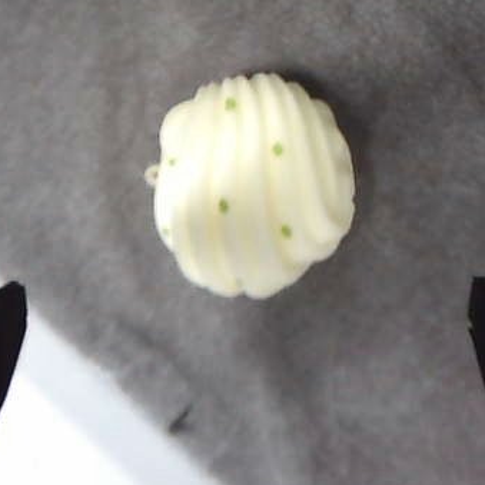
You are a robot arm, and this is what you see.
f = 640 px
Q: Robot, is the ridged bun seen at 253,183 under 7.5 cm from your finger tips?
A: Yes
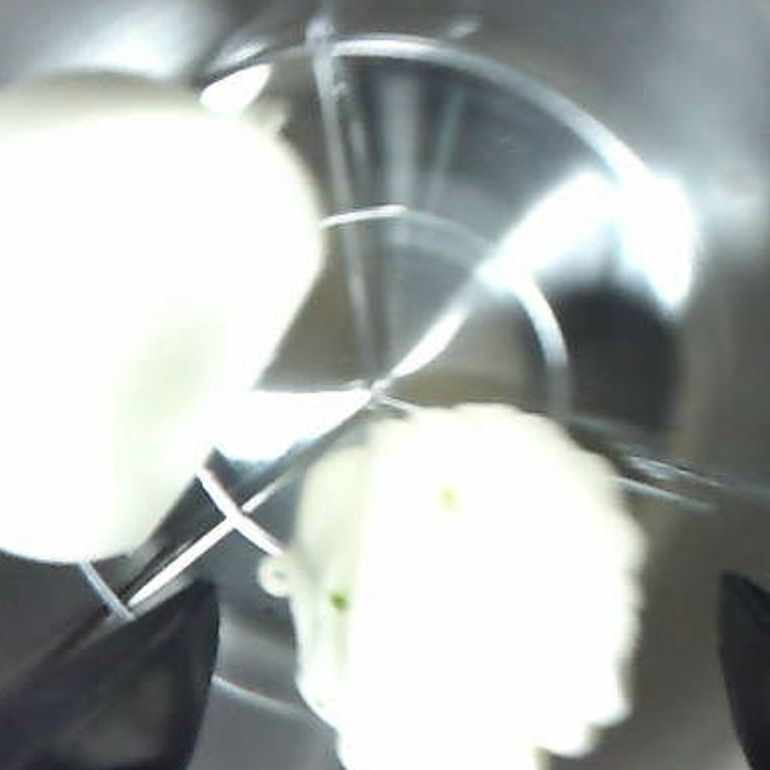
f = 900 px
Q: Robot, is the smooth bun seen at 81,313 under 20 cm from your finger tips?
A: Yes
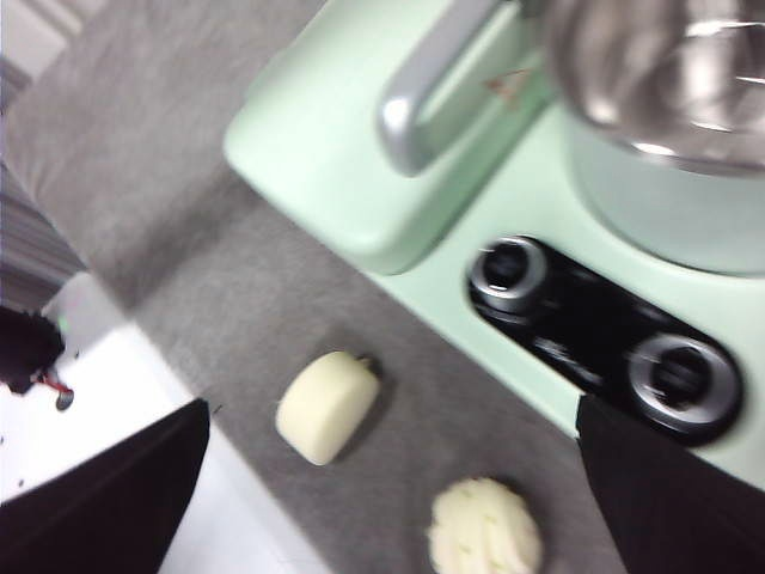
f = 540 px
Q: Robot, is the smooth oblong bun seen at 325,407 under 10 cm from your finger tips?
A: No
